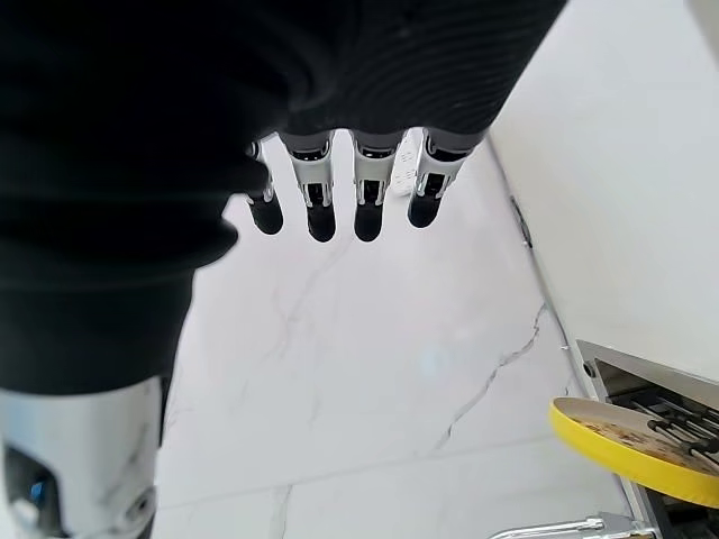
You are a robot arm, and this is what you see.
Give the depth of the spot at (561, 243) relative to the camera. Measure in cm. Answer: Looks like 53.3 centimeters.
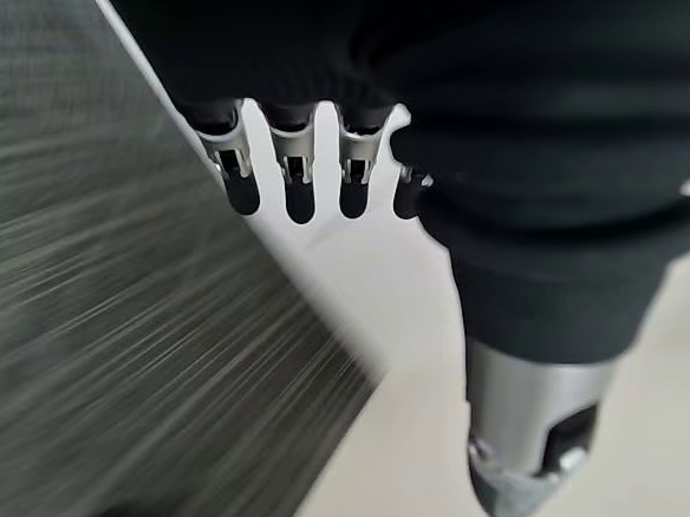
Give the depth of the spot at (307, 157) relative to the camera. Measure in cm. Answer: Looks like 19.1 centimeters.
